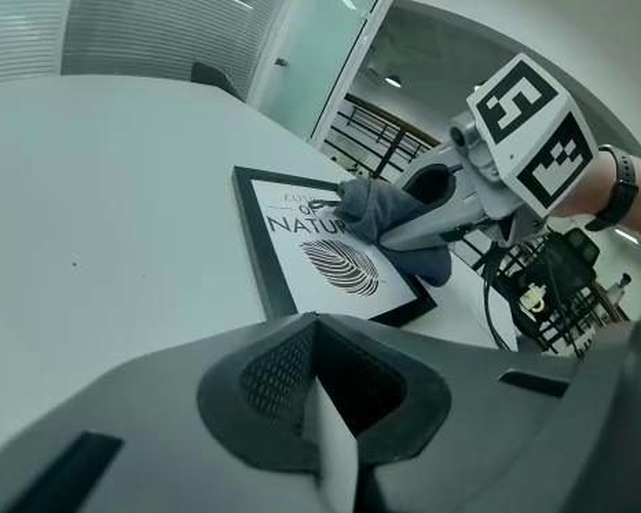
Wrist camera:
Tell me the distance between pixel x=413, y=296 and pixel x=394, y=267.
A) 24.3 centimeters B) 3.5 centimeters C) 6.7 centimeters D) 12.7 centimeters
B

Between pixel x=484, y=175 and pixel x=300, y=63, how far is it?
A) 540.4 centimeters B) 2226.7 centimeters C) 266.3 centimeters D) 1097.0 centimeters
C

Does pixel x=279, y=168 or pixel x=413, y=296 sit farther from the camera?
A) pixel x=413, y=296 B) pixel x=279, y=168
B

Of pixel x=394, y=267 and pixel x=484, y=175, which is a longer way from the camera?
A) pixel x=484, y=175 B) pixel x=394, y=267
B

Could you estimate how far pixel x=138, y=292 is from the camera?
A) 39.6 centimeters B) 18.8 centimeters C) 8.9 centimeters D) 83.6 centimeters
C

